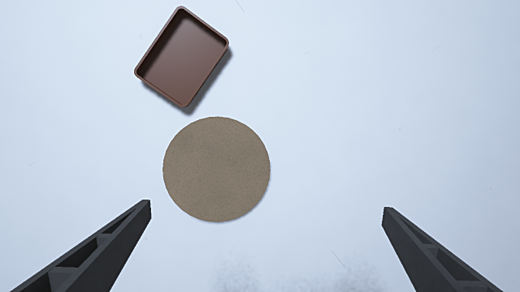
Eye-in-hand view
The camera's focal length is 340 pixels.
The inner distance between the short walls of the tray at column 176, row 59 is 0.060 meters.
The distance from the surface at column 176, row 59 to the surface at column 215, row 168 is 0.092 meters.
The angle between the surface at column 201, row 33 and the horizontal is 0 deg.
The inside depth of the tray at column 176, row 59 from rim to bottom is 0.011 meters.
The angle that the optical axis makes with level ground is 81 deg.
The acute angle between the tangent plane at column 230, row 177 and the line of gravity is 90 deg.
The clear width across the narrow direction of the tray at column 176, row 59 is 0.044 meters.
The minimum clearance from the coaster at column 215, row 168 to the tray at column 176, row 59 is 0.013 meters.
